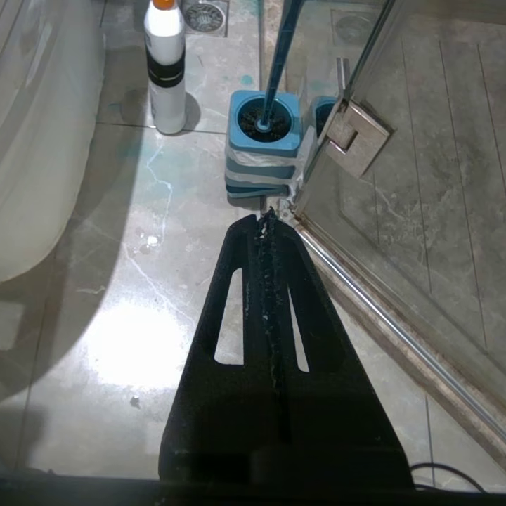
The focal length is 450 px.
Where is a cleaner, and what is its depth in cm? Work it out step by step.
Position in the image: (166, 41)
Edges: (147, 67), (184, 66)
Apparent size = sqrt((184 - 147)^2 + (67 - 66)^2) = 37 px
True size: about 5.4 cm
Depth = focal length * true size / apparent size = 450 * 5.4 / 37 = 65.7 cm
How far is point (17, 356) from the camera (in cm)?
68.0
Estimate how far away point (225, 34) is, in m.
0.902
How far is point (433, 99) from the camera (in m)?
0.403
